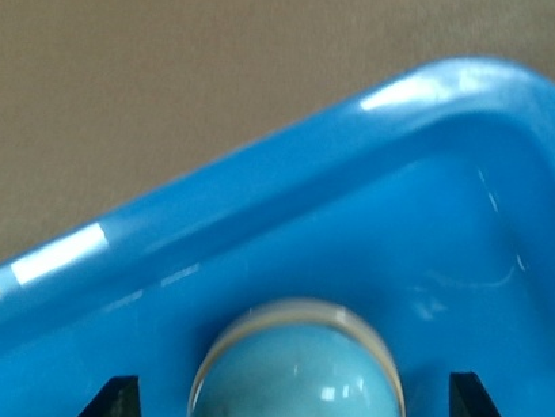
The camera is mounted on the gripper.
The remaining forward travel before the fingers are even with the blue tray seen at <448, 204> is 0.6 cm.
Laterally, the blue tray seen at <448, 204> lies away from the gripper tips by 4.8 cm right.
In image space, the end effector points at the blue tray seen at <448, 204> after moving up.
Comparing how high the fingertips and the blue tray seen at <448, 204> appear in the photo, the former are lower.
